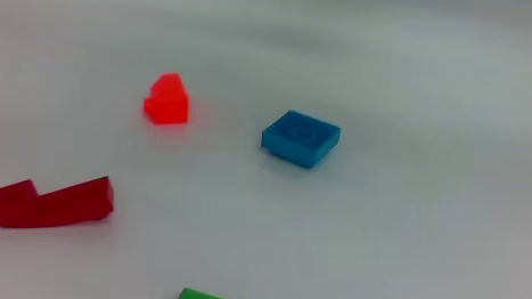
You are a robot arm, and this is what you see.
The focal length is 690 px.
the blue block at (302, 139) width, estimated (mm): 33
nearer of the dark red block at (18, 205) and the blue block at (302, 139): dark red block
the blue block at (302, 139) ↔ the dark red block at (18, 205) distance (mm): 141
